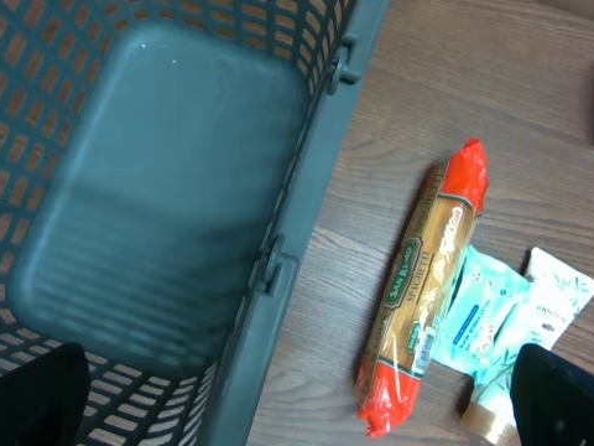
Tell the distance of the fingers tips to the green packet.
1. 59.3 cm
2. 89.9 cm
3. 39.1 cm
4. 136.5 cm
3.

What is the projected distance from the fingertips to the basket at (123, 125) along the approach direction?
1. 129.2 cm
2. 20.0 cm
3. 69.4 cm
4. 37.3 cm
4.

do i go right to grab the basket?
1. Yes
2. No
2.

